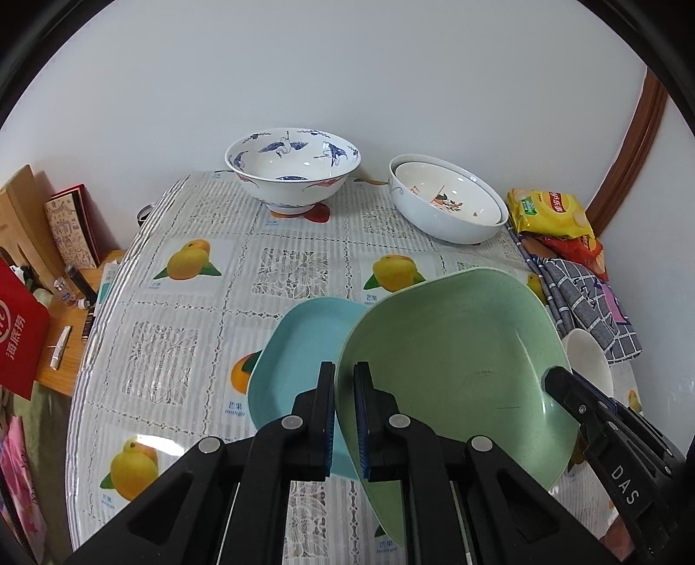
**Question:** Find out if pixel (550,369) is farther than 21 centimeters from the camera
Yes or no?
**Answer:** no

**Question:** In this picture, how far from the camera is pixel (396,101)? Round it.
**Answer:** 34 centimeters

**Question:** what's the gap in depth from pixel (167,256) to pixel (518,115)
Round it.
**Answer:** 5 centimeters

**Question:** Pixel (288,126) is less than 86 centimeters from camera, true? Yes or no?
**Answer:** yes

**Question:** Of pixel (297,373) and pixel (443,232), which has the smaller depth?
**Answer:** pixel (297,373)

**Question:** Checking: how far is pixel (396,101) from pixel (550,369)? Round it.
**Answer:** 43 centimeters

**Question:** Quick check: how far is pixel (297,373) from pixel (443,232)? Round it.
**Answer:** 25 centimeters

